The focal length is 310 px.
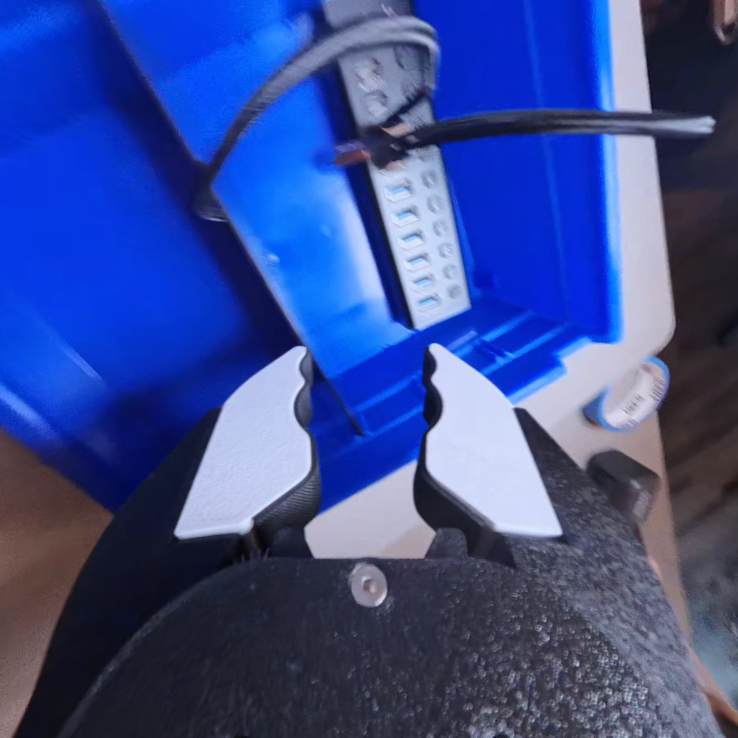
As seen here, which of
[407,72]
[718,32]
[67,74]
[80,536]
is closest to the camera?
[67,74]

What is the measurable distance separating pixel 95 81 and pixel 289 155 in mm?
85

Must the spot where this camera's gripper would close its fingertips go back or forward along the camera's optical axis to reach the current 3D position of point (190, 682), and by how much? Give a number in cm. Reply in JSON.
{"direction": "back", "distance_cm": 10.4}

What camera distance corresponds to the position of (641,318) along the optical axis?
0.979 feet

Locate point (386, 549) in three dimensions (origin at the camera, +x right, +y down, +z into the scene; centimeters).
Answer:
(1.9, 19.4, 33.4)

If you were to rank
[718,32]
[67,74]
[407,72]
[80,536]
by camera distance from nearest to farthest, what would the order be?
[67,74] < [407,72] < [80,536] < [718,32]

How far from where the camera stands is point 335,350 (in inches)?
8.91

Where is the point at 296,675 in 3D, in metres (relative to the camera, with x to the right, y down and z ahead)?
(-0.010, 0.040, 0.041)

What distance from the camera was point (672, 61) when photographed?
89.9cm

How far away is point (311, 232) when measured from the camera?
0.196 metres

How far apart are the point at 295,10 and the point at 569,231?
172 millimetres

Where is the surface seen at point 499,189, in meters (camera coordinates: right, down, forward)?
(0.073, -0.100, 0.173)

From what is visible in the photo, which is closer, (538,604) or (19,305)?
(538,604)

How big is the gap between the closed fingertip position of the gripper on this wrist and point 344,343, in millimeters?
85

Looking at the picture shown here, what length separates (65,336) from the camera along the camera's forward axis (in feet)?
0.595

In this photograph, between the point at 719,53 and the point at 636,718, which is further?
the point at 719,53

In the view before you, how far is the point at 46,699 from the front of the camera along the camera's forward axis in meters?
0.042

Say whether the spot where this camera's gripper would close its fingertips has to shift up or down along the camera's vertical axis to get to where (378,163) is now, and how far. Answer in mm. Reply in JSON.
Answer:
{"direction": "up", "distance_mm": 104}

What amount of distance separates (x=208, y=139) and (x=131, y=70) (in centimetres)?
3.5

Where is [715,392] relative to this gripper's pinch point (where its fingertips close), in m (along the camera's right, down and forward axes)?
(1.759, 0.128, 1.427)

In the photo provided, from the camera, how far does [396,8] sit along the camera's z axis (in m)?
0.147

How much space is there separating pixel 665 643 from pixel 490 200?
0.646 feet

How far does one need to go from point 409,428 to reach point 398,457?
1.9 cm

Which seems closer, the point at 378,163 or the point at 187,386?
the point at 378,163

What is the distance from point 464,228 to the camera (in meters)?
0.217

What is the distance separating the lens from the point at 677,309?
1.290 meters

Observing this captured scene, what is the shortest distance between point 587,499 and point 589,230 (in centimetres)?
13.0
